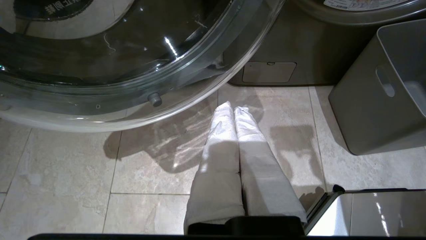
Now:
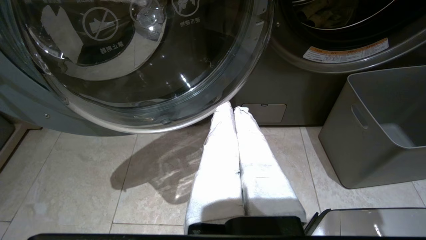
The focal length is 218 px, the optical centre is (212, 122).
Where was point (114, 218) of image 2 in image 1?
[112, 188]
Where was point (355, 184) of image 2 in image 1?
[364, 151]
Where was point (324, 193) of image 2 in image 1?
[330, 160]
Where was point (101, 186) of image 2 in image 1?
[94, 155]
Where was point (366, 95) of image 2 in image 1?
[393, 51]
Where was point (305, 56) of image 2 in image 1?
[326, 2]
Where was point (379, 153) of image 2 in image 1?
[402, 125]
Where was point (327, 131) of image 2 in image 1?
[339, 93]
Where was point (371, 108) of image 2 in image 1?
[395, 65]
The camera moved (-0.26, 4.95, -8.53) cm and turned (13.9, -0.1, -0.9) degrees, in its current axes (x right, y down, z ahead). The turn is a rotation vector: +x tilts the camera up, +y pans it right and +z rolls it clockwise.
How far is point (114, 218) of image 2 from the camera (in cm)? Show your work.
Match in image 1: (112, 188)
Lens distortion: small
With the camera's turn undone = (112, 188) rotated by (-13.9, 0.1, 0.9) degrees = (100, 250)
Parallax in y = 250 − 218 = 32 px
Pixels from centre = 250 − 122 = 128 px
Depth = (focal length × move down − pixels from centre × move ahead) ÷ parallax = (218 × 4.95 − 128 × (-8.53)) ÷ 32 = (1079.1 − (-1091.84)) ÷ 32 = 2170.94 ÷ 32 = 67.8 cm
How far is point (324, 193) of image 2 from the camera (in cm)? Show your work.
Match in image 1: (330, 160)
Lens distortion: small
With the camera's turn undone = (330, 160) rotated by (-13.9, 0.1, 0.9) degrees = (339, 220)
Parallax in y = 220 − 193 = 27 px
Pixels from centre = 220 − 122 = 98 px
Depth = (focal length × move down − pixels from centre × move ahead) ÷ parallax = (218 × 4.95 − 98 × (-8.53)) ÷ 27 = (1079.1 − (-835.94)) ÷ 27 = 1915.04 ÷ 27 = 70.9 cm
